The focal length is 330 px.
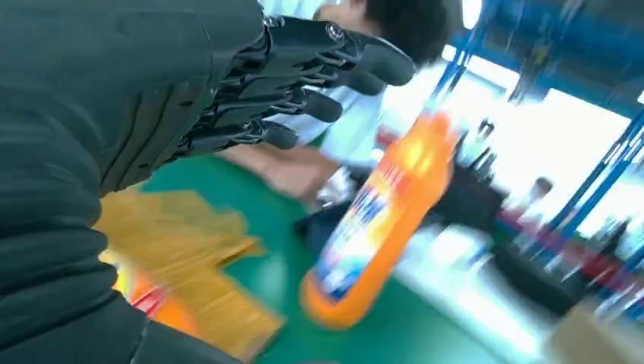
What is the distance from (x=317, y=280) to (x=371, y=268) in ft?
0.229

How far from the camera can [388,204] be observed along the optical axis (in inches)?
14.56

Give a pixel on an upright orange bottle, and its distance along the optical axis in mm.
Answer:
(372, 220), 374 mm

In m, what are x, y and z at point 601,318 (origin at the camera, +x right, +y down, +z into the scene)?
(0.490, 0.239, 0.572)

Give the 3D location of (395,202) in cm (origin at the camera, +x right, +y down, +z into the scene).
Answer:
(7.7, 2.0, 36.8)

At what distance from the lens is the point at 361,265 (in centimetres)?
37.3

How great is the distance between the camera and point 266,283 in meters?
0.408

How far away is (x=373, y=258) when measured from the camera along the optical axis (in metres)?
0.372

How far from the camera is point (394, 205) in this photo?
368 mm

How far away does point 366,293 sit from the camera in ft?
1.252

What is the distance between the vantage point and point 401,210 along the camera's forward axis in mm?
367

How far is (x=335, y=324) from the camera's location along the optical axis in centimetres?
38.5
